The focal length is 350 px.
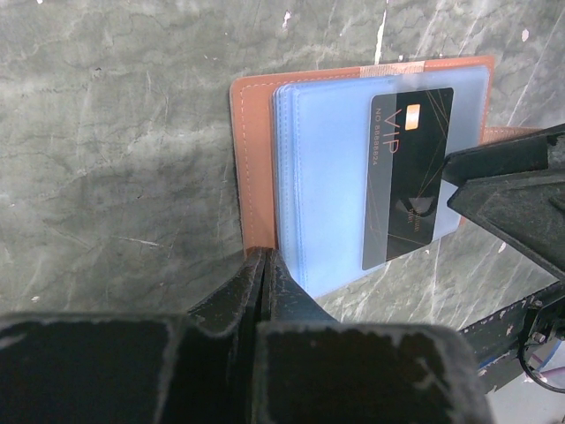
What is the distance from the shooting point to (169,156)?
12.0 cm

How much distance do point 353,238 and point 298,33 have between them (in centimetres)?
9.1

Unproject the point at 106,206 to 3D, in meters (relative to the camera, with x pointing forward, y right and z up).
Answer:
(0.115, -0.059, 0.003)

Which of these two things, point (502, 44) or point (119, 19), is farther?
point (502, 44)

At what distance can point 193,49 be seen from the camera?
0.113 metres

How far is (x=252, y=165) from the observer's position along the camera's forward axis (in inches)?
5.19

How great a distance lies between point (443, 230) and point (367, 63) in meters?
0.111

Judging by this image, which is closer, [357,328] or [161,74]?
[357,328]

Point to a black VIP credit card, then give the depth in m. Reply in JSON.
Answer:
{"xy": [410, 176], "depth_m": 0.169}

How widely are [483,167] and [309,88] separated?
0.351ft

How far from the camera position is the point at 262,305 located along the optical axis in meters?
0.091

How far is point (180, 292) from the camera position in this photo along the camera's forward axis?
0.463ft

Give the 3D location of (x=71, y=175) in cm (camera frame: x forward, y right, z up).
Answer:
(10.7, -6.6, 1.2)

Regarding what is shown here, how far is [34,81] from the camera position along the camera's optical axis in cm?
9.5

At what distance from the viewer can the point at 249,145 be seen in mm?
128

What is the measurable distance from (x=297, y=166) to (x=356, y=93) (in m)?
0.038

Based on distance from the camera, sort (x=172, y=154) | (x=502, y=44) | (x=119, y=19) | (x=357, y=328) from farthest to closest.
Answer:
(x=502, y=44) → (x=172, y=154) → (x=119, y=19) → (x=357, y=328)

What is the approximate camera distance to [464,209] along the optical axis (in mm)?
149
